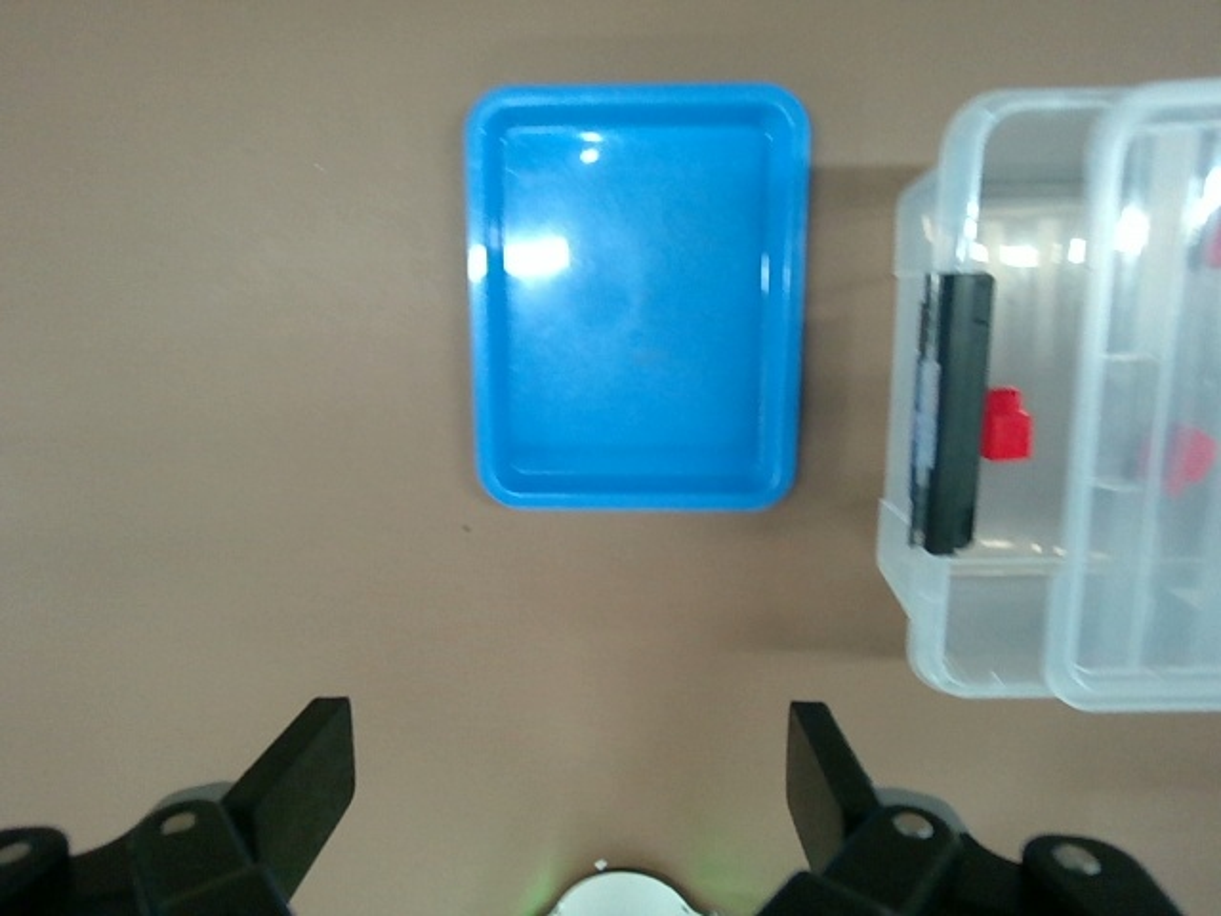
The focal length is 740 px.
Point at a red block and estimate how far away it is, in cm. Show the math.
Location: (1006, 426)
Endpoints: (1007, 386), (1007, 460)
Size in the image = 460 - 386 = 74 px
Actual size ≈ 6.1 cm
Distance from the camera = focal length × actual size / size in the image = 740 × 6.1 / 74 = 61.0 cm
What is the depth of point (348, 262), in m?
0.614
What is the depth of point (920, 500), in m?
0.479
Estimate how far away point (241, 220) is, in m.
0.609
